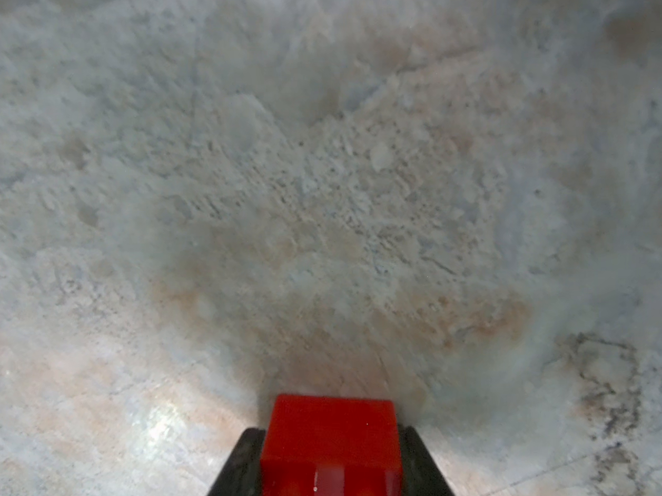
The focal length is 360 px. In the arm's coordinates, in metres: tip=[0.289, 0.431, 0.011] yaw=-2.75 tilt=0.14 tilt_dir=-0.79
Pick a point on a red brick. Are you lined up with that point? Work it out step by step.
Red brick: pixel (332, 474)
Going straight down, the gripper lands at: (326, 447)
Error right in the image: about 0.002 m
Error up in the image: about 0.010 m, ignoring height (the point only appears below the landing spot because of the viewpoint)
Image right, in the arm's axes = (cos(yaw), sin(yaw)) = (cos(-2.75), sin(-2.75)) = (-0.924, -0.382)
Image up, in the arm's axes = (-sin(yaw), cos(yaw)) = (0.382, -0.924)
Move = error right * image right + error up * image up = 0.002 * (-0.924, -0.382) + 0.010 * (0.382, -0.924) = (0.002, -0.010) m
New position = tip + move = (0.289, 0.431) + (0.002, -0.010) = (0.291, 0.421) m
Distance to move = sqrt(0.002^2 + (-0.010)^2) = 0.010 m
Lined up (within 0.02 m)? 0.010 < 0.02, so yes
